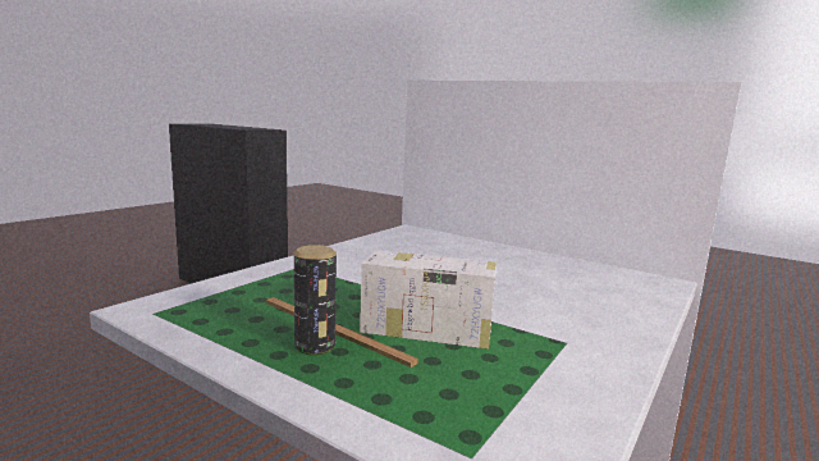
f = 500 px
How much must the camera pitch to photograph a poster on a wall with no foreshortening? ~14 deg
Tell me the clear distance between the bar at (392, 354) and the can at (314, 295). ~0.7 in
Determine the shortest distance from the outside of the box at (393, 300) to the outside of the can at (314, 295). ~1.8 in
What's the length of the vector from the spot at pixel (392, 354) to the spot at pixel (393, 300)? ~3.1 in
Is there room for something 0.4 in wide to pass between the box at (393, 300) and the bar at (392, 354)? Yes
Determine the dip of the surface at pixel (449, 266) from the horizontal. ~2 deg
